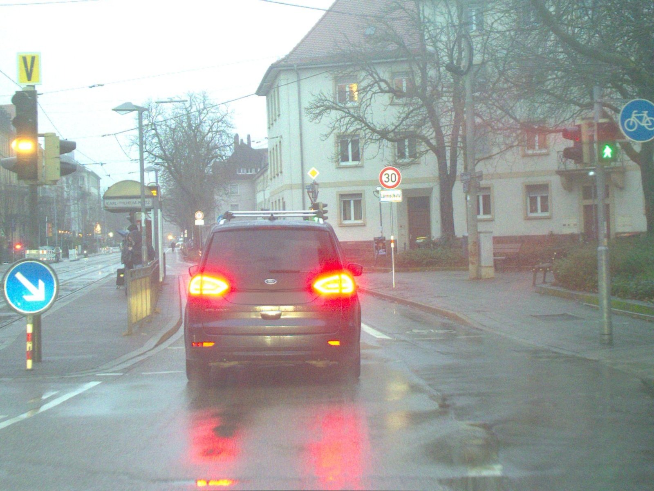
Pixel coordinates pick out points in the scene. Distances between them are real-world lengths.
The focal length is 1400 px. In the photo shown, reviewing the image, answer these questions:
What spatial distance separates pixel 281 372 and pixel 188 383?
9.23 ft

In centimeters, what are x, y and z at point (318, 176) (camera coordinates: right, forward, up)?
(-46, 7252, 357)

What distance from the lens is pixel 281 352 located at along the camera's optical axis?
44.3ft

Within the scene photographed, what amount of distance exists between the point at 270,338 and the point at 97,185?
12.1ft

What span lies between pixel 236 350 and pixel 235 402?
502 mm

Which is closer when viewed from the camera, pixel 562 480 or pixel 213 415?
pixel 562 480

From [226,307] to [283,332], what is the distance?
1.99 ft

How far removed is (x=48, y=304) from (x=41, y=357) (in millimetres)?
605

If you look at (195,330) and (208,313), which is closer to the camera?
(195,330)

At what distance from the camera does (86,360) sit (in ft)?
52.6

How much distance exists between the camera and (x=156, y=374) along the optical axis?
625 inches

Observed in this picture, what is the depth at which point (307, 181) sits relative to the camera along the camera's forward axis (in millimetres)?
72632

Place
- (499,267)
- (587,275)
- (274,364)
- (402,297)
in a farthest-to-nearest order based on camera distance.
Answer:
(499,267), (402,297), (587,275), (274,364)

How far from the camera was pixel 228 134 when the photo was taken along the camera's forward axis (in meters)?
16.7

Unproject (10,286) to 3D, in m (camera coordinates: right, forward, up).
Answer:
(-3.60, 15.87, -0.46)

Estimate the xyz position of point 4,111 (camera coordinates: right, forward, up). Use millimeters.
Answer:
(-3868, 16701, 1596)

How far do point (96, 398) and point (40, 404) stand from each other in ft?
10.6

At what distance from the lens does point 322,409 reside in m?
12.1

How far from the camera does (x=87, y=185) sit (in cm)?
1613

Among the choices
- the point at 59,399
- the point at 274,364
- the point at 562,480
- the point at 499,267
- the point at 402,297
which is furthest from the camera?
the point at 499,267

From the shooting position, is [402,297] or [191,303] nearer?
[191,303]

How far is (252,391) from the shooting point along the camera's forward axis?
13.6 meters

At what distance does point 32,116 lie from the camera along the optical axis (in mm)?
16546
